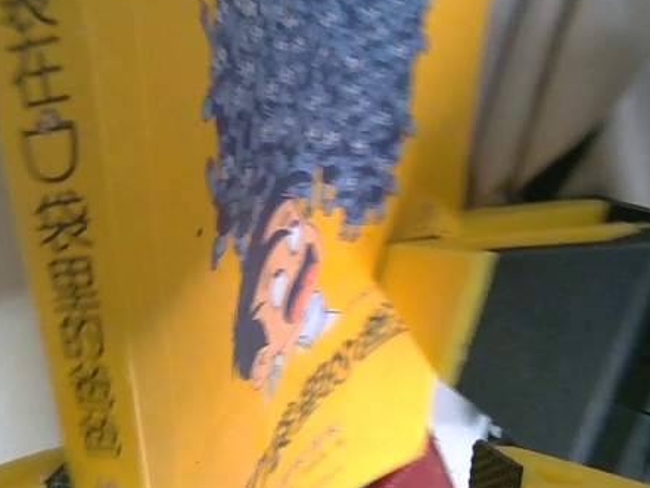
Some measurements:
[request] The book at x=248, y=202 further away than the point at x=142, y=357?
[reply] yes
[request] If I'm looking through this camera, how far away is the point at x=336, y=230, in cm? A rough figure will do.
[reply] About 14 cm from the camera.
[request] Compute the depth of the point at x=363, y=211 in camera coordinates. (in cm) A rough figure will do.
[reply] It's roughly 15 cm from the lens.
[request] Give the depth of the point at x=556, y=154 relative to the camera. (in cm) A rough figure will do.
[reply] It's about 22 cm away.
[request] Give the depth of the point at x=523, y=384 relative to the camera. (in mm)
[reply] Somewhere near 140 mm.
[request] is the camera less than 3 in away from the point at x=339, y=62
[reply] no
